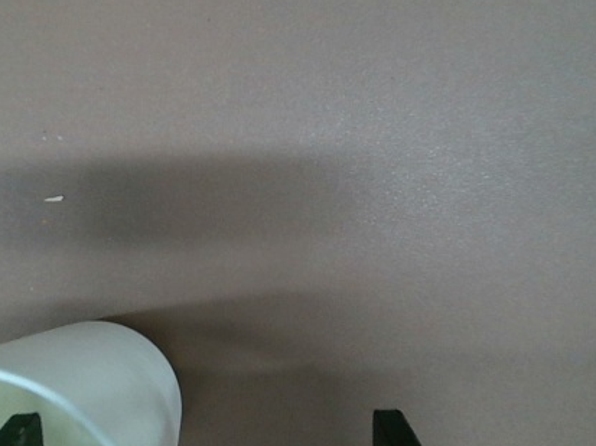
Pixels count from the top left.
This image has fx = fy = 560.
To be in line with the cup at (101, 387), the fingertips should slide 1 inch to the left.
